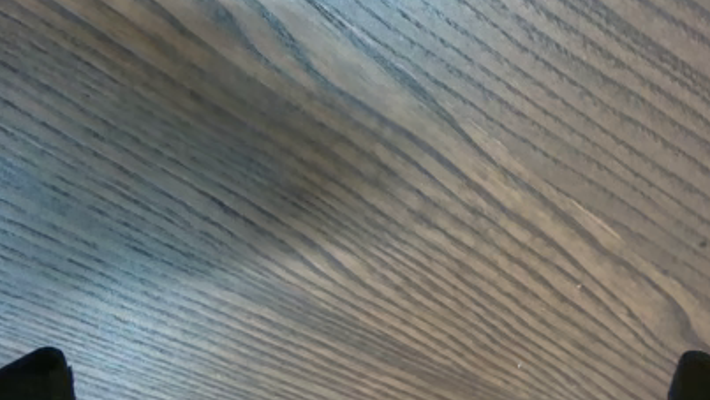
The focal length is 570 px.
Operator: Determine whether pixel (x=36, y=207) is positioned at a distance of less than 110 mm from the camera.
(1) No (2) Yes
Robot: 1
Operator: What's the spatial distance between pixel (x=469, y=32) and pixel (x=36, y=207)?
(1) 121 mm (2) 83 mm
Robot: 1
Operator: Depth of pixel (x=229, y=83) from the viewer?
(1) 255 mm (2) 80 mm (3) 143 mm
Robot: 3
